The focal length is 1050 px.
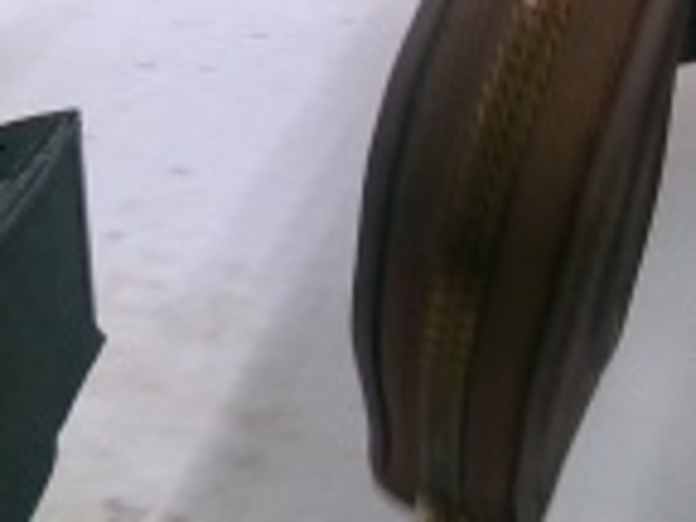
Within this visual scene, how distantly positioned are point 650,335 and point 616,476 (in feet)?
0.150

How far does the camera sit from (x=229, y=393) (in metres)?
0.235

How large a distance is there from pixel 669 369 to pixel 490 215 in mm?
171

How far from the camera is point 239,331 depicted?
24.9 cm

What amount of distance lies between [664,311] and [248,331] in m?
0.105

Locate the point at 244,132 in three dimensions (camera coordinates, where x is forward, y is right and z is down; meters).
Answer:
(0.309, -0.031, -0.038)

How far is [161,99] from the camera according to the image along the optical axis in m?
0.317

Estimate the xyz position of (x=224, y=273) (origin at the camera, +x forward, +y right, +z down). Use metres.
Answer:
(0.263, -0.031, 0.003)

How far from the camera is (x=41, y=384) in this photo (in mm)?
93

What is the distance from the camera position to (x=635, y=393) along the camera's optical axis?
24.8cm

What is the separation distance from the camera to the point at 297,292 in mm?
260

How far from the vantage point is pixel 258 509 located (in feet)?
0.701

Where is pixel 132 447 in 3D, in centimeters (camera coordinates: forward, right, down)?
(22.1, -4.5, 3.8)

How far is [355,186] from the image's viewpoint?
0.294m

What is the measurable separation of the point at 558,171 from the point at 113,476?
146 mm

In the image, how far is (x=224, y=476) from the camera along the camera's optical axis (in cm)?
21.8
